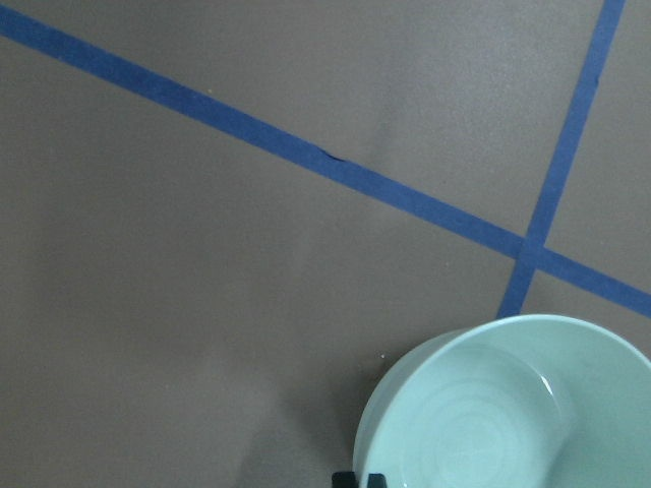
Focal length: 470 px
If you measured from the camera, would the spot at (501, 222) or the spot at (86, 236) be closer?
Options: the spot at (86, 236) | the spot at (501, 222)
the spot at (86, 236)
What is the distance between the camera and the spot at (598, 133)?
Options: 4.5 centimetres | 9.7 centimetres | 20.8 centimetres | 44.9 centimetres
20.8 centimetres
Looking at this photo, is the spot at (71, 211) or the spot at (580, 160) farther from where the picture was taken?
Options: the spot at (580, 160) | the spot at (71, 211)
the spot at (580, 160)
